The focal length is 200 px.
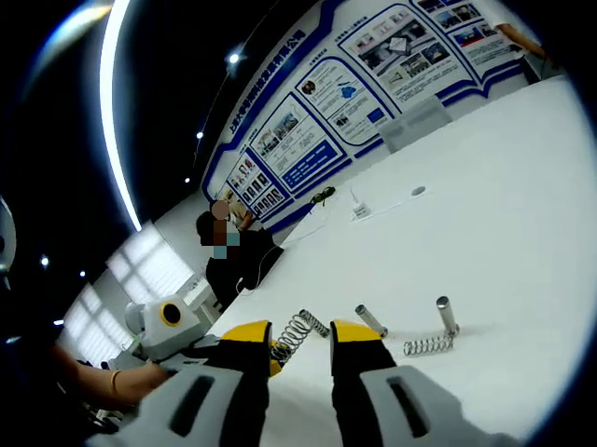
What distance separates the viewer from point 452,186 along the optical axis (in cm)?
31.3

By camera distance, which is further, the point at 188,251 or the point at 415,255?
the point at 188,251

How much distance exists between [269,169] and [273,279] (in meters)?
2.690

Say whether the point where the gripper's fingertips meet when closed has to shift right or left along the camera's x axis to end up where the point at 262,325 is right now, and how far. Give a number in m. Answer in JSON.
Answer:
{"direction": "left", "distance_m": 0.024}

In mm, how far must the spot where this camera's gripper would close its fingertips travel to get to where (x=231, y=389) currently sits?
90

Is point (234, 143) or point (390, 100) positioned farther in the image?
point (234, 143)

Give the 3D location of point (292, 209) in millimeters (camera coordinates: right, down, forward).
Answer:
(-167, -365, 3367)

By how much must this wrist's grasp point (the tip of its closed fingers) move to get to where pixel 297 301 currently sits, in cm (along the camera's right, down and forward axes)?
(-1.5, 9.5, 28.6)

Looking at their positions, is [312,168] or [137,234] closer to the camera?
[312,168]

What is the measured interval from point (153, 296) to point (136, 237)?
4.675ft

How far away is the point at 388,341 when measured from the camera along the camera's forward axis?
18.3 cm

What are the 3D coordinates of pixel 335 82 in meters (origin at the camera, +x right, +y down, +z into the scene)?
(0.362, -1.614, 1.670)

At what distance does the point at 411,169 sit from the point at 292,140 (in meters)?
2.217

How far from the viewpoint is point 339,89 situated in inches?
67.52

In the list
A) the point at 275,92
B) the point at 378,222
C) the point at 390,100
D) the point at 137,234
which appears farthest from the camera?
the point at 137,234

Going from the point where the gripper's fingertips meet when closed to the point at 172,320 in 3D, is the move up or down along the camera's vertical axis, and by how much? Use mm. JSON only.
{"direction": "down", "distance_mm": 35}

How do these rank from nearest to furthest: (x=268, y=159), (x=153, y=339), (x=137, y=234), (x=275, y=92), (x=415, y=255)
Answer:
(x=153, y=339) → (x=415, y=255) → (x=275, y=92) → (x=268, y=159) → (x=137, y=234)

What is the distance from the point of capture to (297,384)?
8.19 inches

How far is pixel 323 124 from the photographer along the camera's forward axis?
210.3cm

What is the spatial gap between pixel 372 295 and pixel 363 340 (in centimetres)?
21.2

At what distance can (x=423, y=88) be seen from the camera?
125.5 centimetres

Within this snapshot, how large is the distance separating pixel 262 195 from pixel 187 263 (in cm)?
243.8

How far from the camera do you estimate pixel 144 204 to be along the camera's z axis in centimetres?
336.7

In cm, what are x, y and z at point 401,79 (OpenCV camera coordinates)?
(97.9, -148.6, 131.3)

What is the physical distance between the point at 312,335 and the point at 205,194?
5.113m

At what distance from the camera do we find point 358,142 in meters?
2.052

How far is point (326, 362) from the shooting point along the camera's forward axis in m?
0.216
